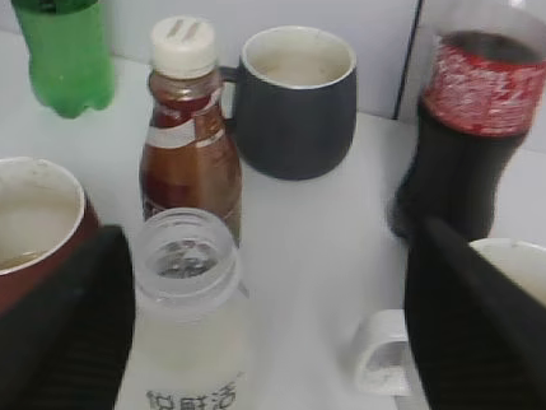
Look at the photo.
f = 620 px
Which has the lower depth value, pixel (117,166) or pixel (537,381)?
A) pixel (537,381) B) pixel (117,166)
A) pixel (537,381)
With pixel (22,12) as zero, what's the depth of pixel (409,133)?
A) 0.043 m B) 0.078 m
B) 0.078 m
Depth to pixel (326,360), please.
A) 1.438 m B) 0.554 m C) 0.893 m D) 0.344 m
D) 0.344 m
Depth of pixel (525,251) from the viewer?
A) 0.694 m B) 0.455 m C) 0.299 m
C) 0.299 m
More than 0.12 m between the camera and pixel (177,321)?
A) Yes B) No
A) Yes
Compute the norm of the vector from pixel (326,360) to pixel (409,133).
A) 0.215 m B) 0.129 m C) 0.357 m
A) 0.215 m
